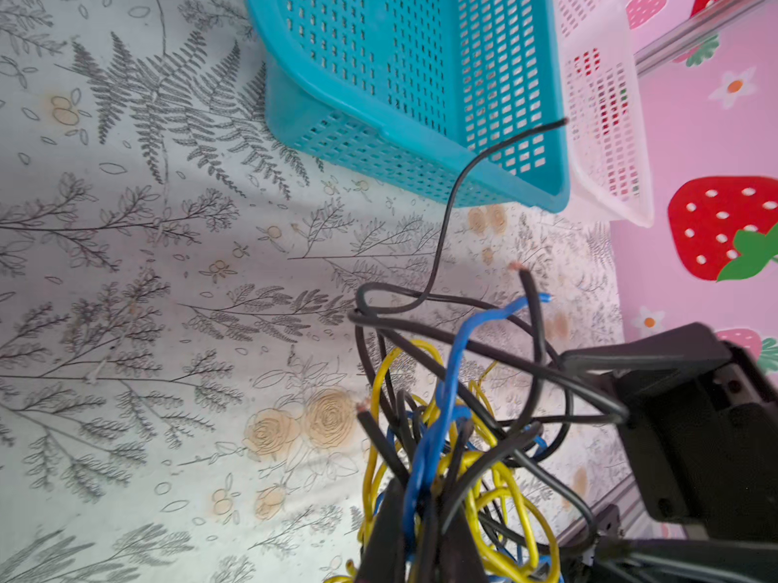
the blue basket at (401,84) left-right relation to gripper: left
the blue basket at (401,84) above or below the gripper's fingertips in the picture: above
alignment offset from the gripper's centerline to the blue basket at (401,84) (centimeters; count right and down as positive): -1.5, -12.6
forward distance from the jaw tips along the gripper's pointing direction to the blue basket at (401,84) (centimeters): 30.9
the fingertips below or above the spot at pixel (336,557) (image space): above
